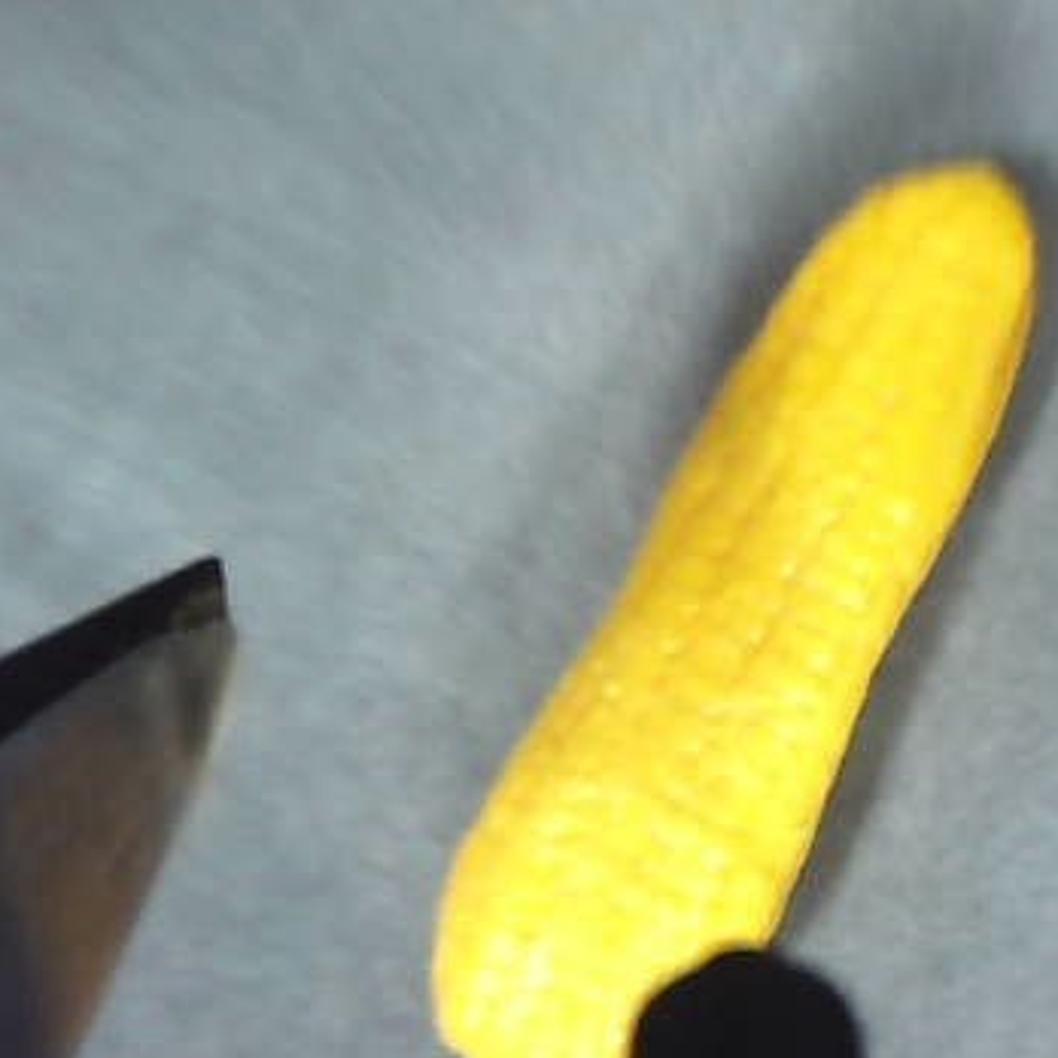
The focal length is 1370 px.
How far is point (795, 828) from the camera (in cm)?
16.7
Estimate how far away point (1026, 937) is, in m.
0.191
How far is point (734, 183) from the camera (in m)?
0.204
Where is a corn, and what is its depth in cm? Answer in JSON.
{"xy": [643, 837], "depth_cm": 16.2}
